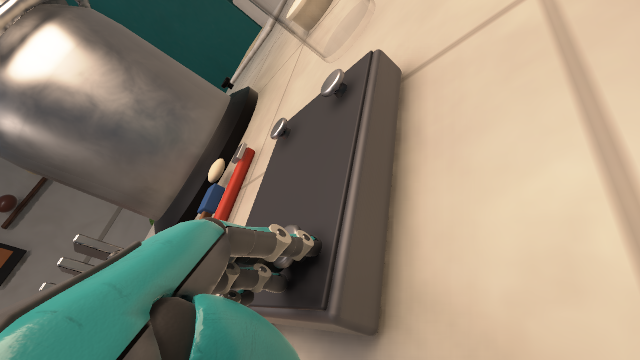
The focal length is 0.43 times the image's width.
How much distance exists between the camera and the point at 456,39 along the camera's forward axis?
0.181 m

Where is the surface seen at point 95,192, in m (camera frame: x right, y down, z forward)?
(-0.478, 0.027, 0.608)

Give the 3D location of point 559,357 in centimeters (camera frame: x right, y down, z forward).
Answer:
(6.4, 4.8, 7.7)

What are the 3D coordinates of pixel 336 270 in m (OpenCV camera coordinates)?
(0.007, 0.039, 0.122)

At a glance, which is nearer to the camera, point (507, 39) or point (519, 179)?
point (519, 179)

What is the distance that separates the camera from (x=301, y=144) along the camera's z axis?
0.219m

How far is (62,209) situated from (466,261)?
16.564ft

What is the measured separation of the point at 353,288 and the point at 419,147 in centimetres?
8.6

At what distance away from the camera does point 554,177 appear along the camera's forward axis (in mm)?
99

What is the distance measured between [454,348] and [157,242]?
0.326 feet

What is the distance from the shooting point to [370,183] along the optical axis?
148 mm

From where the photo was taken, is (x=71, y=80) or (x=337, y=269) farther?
(x=71, y=80)

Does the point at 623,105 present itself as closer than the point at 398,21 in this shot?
Yes

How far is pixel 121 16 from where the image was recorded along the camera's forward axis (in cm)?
217.1

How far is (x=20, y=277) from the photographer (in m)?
3.358

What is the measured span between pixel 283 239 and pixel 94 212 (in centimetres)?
498.3

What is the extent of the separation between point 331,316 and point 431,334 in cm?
3.8

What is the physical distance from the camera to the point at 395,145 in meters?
0.178

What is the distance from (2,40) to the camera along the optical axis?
476mm

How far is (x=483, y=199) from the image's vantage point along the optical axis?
0.378 feet

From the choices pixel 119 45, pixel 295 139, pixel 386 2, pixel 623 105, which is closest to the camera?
pixel 623 105

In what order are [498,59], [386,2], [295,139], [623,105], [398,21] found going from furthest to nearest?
[386,2] → [398,21] → [295,139] → [498,59] → [623,105]

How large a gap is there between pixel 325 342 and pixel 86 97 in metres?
0.604
